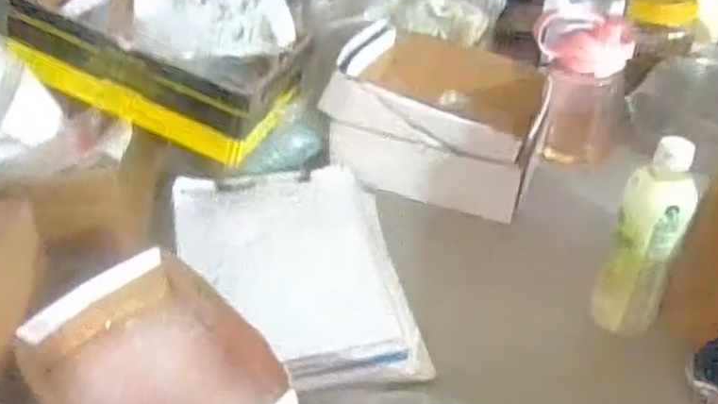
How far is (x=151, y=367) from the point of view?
65.3 cm

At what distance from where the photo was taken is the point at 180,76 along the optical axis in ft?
2.58

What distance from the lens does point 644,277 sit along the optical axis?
0.66 m

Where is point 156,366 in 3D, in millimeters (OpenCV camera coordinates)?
(-187, 151, 653)

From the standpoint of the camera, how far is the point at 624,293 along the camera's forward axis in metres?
0.68

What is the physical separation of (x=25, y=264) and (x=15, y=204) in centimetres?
6.1

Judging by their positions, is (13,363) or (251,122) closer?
(13,363)

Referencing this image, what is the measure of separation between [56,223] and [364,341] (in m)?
0.34

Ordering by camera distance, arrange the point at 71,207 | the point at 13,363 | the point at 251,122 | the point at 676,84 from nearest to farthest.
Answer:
the point at 13,363 < the point at 71,207 < the point at 251,122 < the point at 676,84

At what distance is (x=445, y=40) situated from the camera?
98.5 centimetres

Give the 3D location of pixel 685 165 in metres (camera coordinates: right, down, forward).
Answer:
(0.289, -0.032, 0.632)

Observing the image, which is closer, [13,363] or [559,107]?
[13,363]

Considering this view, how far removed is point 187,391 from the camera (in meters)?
0.64

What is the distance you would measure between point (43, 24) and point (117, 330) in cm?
34.5

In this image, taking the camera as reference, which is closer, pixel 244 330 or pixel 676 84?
pixel 244 330

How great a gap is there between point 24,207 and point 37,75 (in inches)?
7.21

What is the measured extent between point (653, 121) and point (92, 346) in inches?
29.54

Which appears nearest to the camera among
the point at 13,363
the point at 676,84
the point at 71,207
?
the point at 13,363

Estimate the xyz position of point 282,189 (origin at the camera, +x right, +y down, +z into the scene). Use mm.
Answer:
(-93, -15, 867)

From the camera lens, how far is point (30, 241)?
0.69m

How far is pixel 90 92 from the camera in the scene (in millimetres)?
809

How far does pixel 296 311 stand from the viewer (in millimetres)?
729

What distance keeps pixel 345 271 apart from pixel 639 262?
0.30 meters
